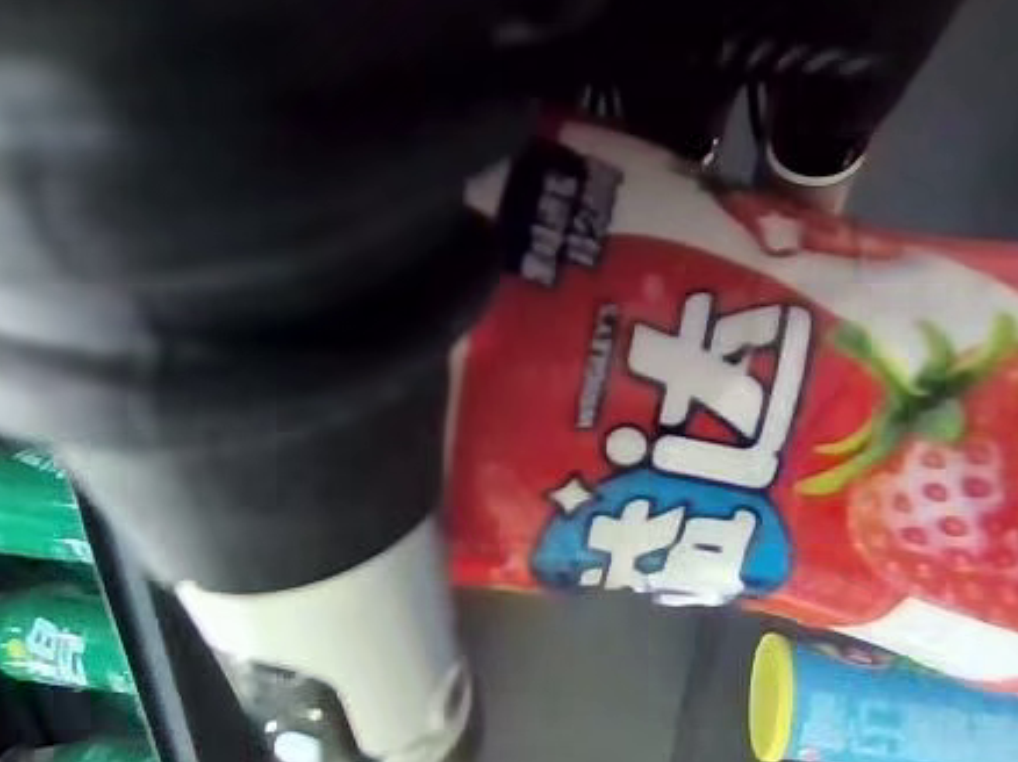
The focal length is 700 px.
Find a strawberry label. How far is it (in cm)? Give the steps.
Location: (954, 454)
Edge pixels: (797, 621), (871, 234)
Size in pixels = √((871 − 797)² + (621 − 234)²) = 394 px
Physical size ≈ 4.9 cm
Depth = focal length × physical size ÷ size in pixels = 700 × 4.9 ÷ 394 = 8.7 cm
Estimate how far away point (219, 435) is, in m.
0.055
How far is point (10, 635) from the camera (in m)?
0.433
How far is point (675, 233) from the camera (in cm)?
8.1
